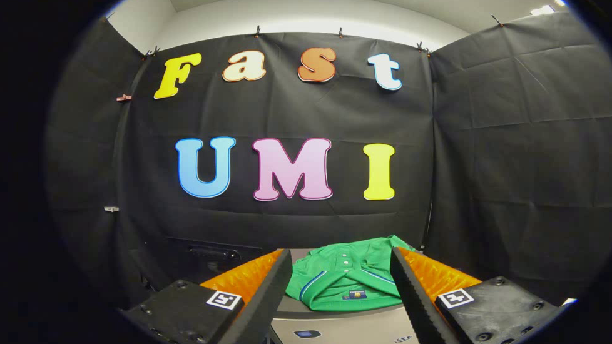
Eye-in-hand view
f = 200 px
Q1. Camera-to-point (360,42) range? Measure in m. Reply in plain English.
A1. From the lens, point (360,42) is about 0.982m away.

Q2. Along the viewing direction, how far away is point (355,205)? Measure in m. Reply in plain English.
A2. Relative to the camera, point (355,205) sits at a depth of 0.895m.

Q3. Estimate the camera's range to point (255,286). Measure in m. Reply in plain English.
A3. The z-distance from the camera to point (255,286) is 0.095m.

